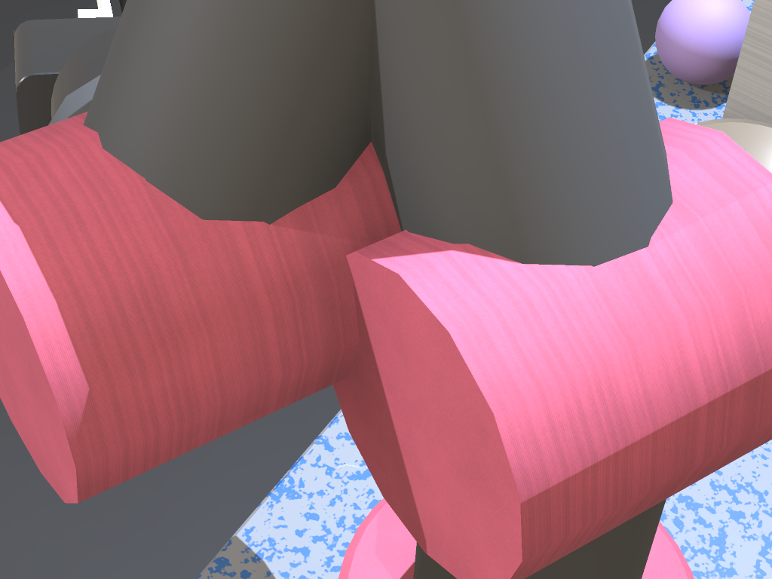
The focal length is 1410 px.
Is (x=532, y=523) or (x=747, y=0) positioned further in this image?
(x=747, y=0)

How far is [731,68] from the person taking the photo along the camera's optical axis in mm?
777

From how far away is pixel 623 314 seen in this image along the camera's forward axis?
376 mm

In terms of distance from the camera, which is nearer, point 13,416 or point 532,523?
point 532,523

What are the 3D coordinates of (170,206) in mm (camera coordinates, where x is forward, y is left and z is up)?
(382, 58, 22)

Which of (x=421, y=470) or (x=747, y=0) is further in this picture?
(x=747, y=0)

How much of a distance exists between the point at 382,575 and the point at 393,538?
17mm

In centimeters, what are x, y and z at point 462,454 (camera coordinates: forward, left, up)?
(38.2, -2.1, -4.5)

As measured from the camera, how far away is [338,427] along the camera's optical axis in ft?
2.059

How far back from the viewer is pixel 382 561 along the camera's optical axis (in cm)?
54.0

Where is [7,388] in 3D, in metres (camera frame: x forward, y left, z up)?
(0.433, 0.116, -0.030)

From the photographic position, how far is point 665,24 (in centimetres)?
77.9

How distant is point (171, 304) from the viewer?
1.240 ft

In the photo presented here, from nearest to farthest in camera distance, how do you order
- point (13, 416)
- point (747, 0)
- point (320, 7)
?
point (320, 7), point (13, 416), point (747, 0)

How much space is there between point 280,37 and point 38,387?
114mm

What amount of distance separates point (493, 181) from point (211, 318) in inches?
3.33

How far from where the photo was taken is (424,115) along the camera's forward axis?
1.222 ft

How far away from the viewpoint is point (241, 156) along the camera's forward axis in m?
0.378

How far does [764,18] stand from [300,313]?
405 millimetres

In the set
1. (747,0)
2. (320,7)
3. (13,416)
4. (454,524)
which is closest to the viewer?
(320,7)

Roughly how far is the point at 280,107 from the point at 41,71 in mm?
186

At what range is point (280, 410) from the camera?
156.0 cm

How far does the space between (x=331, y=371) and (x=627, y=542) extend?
109 millimetres
